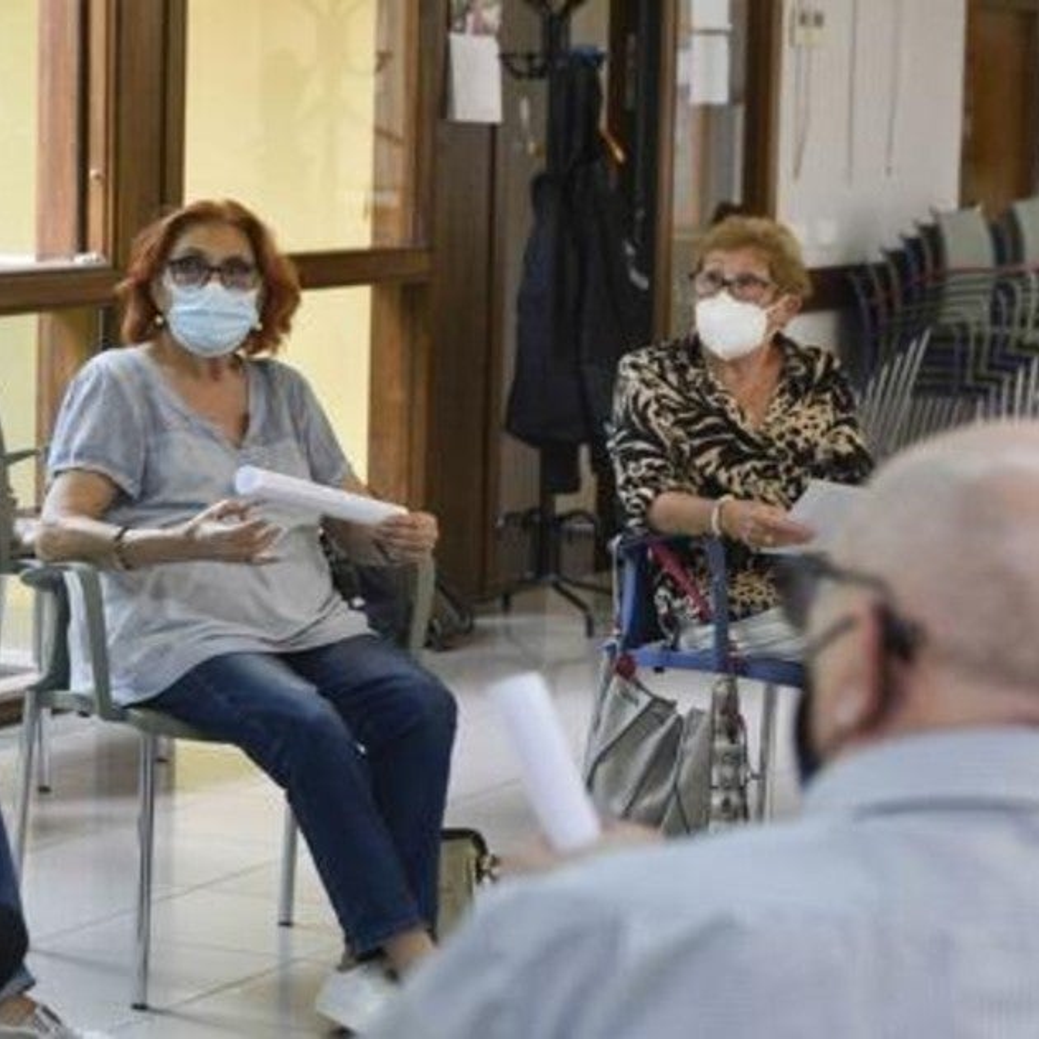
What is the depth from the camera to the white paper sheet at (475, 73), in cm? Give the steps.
Opposite edges: (475, 34), (475, 124)
Actual span across the view ≈ 23.5 cm
Span in pixels = 124 - 34 = 90 px
Focal length ≈ 3300 px
Distance from the camera = focal length × actual span / span in pixels = 3300 × 23.5 / 90 = 861.7 cm
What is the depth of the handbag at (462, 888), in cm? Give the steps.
Opposite edges: (447, 827), (441, 938)
Actual span across the view ≈ 16.8 cm
Span in pixels = √((447 - 441)² + (938 - 827)²) = 111 px
Distance from the camera = focal length × actual span / span in pixels = 3300 × 16.8 / 111 = 499.5 cm
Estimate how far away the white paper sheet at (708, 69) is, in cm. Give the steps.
Opposite edges: (708, 32), (708, 106)
Actual span across the view ≈ 22.9 cm
Span in pixels = 106 - 32 = 74 px
Distance from the camera = focal length × actual span / span in pixels = 3300 × 22.9 / 74 = 1021.2 cm
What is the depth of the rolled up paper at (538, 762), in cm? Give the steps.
Opposite edges: (510, 675), (578, 851)
Actual span across the view ≈ 10.9 cm
Span in pixels = √((578 - 510)² + (851 - 675)²) = 189 px
Distance from the camera = focal length × actual span / span in pixels = 3300 × 10.9 / 189 = 190.3 cm
